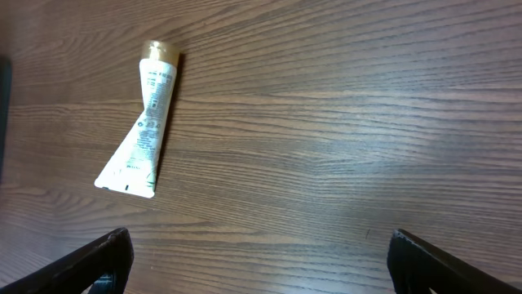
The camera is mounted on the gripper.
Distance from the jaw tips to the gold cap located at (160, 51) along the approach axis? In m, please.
0.282 metres.
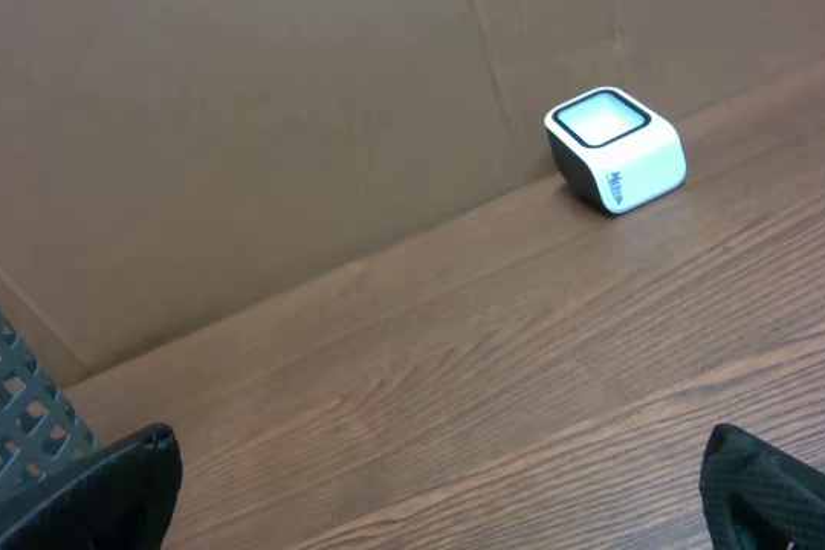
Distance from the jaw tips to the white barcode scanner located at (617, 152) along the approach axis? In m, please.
0.393 metres.
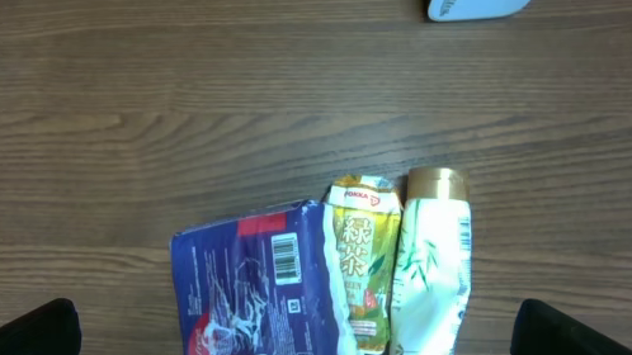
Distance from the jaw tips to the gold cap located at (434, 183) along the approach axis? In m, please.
0.214 metres.
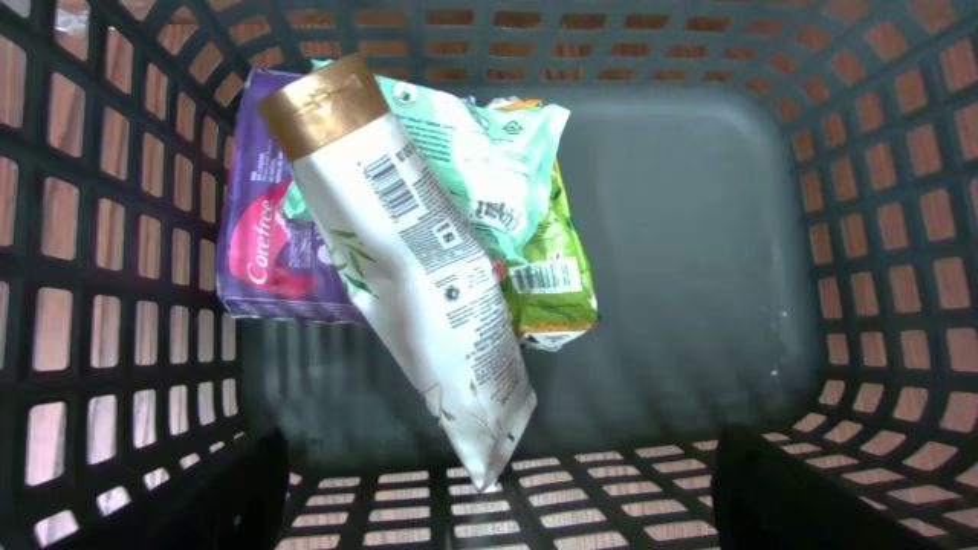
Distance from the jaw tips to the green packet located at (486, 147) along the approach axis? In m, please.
0.170 metres.
